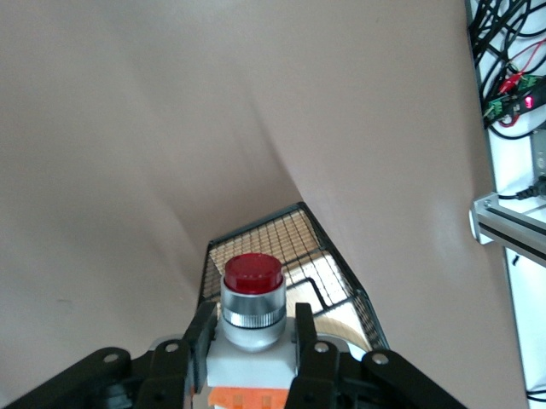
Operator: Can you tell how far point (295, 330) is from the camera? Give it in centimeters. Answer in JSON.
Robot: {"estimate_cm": 13.9}
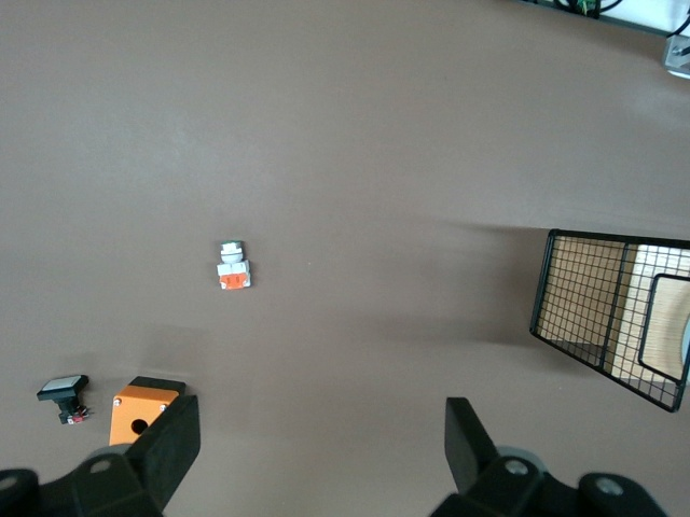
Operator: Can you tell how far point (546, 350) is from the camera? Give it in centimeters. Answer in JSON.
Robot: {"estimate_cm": 62.6}
